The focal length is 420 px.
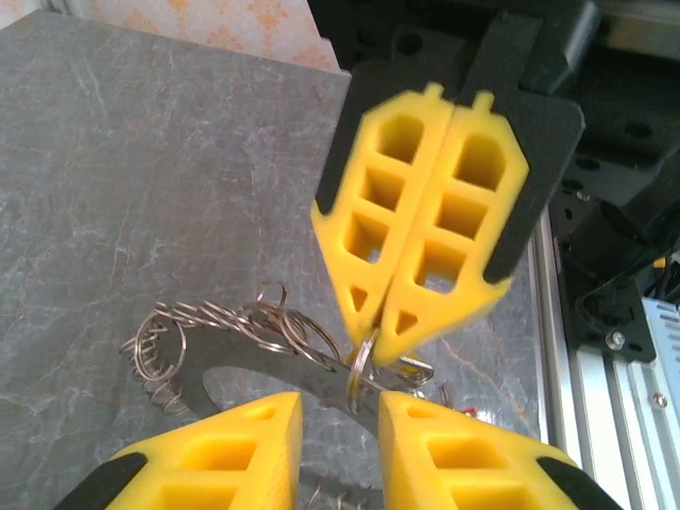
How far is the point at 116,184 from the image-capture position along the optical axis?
40.7 cm

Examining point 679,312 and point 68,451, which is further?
point 679,312

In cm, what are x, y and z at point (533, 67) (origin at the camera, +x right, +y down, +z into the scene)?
(4.1, -3.8, 8.4)

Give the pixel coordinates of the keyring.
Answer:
(360,366)

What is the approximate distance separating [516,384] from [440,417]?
0.28 m

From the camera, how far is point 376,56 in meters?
0.12

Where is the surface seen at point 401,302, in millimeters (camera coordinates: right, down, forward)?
(16, 11, 99)

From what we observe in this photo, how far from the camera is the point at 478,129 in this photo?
0.09m

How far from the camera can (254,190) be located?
0.42 metres

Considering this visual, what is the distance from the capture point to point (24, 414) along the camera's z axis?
0.27m

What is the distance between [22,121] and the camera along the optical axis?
0.45m

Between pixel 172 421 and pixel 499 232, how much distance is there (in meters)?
0.27

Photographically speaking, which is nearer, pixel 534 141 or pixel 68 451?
pixel 534 141

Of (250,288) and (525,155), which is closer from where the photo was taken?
(525,155)

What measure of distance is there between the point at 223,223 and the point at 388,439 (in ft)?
1.10

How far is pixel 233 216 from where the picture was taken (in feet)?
1.30

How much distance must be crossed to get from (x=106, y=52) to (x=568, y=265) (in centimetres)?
61.4

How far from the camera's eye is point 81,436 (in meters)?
0.27
